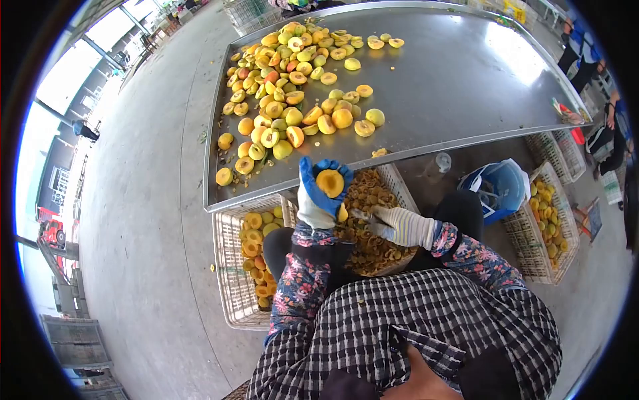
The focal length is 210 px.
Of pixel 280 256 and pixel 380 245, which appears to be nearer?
pixel 280 256

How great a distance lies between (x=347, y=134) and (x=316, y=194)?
0.327m

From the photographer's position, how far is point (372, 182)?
0.937m

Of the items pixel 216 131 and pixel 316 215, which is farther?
pixel 216 131

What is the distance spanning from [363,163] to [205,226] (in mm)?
1162

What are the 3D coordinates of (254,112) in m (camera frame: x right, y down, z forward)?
(-0.299, -0.372, 0.737)

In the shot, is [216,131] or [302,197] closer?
[302,197]

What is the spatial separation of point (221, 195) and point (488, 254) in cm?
80.1

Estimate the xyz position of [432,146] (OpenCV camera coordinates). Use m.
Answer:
(0.289, -0.160, 0.500)

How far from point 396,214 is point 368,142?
29.8 centimetres

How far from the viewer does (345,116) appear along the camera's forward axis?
1.910 ft

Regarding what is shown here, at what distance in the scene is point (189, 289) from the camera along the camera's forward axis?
43.00 inches

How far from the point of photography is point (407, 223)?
378mm

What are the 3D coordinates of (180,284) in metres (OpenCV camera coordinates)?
(-1.055, 0.574, 1.109)

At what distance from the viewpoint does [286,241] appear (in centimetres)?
45.6

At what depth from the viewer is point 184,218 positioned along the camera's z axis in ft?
4.147

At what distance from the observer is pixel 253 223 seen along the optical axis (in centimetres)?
91.0

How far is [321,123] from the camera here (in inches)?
23.10

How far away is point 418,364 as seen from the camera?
6.32 inches

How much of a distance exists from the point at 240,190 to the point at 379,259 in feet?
1.830

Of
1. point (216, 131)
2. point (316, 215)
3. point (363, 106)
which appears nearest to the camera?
point (316, 215)

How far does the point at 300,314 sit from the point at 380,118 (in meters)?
0.568

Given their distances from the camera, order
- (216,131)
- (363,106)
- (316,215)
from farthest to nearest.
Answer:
1. (216,131)
2. (363,106)
3. (316,215)
